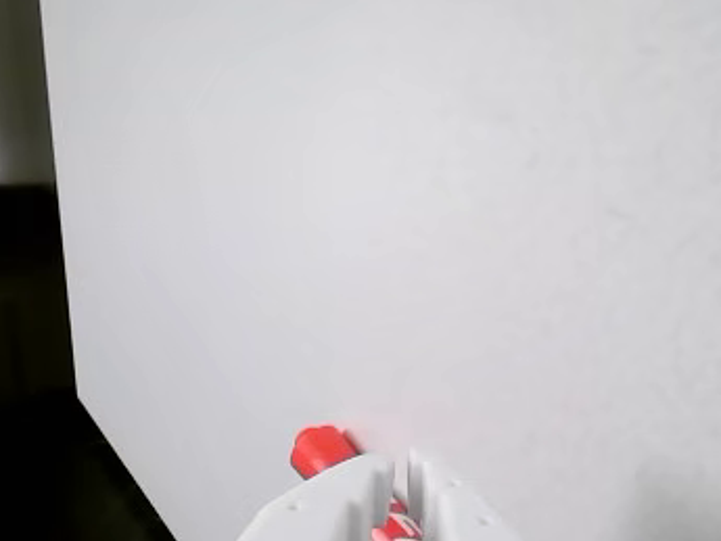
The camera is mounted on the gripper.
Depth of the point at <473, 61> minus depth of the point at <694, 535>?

~2.3 cm

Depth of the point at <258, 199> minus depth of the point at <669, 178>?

~9.8 cm

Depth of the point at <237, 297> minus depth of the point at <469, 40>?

~9.4 cm

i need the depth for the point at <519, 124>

~12.9 cm

